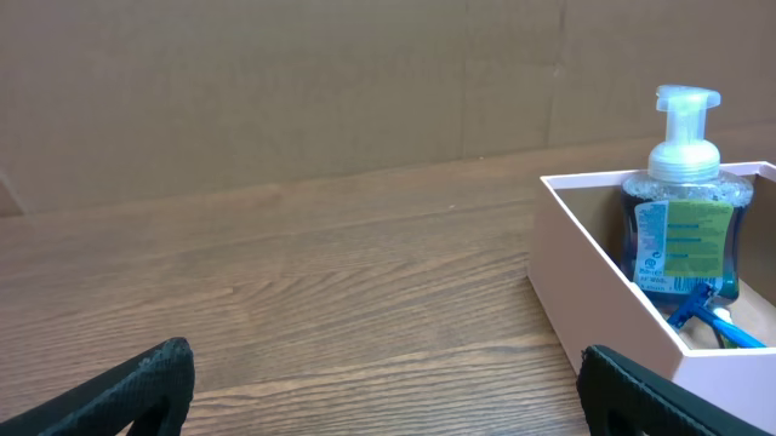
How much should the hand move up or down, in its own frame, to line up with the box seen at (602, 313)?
down: 3.3 inches
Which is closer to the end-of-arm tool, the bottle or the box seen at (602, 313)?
the box
